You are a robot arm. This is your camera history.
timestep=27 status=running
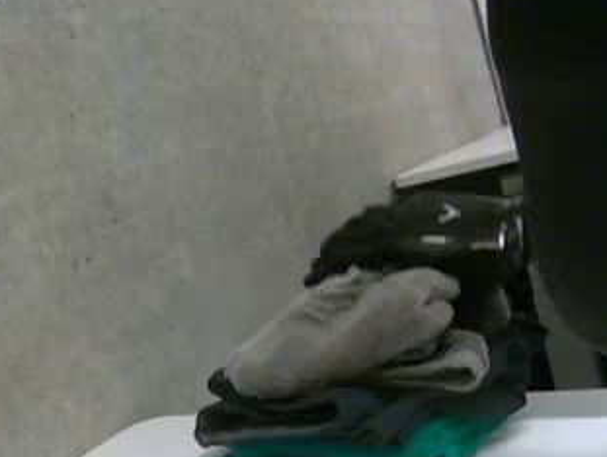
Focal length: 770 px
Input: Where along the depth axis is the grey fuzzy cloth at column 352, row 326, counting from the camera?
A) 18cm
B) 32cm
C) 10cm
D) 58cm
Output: D
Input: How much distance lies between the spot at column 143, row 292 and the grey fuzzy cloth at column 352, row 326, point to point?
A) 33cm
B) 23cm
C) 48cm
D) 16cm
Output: C
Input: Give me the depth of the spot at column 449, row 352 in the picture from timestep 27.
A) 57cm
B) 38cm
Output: A
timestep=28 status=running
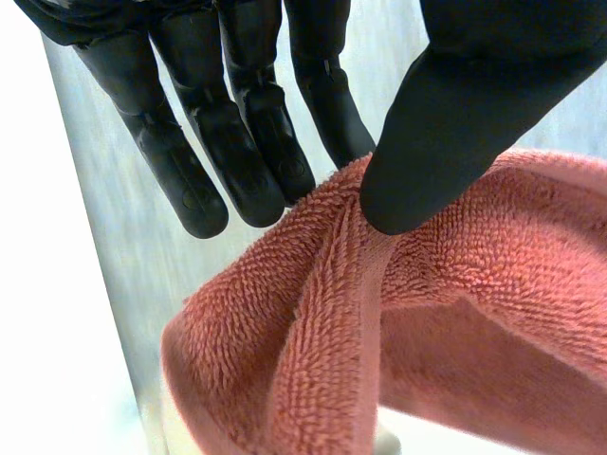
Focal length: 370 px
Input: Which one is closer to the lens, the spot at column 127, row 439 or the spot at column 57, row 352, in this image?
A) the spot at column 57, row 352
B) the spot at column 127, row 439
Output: A
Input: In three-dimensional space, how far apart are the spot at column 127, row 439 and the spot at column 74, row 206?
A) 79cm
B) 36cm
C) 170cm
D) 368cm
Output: B
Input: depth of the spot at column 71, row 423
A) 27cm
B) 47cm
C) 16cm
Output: B
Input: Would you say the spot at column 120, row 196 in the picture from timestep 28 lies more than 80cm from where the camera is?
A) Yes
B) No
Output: B
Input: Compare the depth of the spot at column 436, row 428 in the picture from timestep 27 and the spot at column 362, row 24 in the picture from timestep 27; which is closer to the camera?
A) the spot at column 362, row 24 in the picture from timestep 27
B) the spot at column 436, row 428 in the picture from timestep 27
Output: B
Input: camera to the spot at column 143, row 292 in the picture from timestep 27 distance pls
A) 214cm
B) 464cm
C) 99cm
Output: C
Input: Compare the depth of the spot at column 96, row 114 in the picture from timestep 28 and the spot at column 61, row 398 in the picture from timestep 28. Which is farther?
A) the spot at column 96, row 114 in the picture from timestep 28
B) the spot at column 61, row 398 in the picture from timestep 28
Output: A
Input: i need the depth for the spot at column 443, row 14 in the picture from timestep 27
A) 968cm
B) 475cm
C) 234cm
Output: C
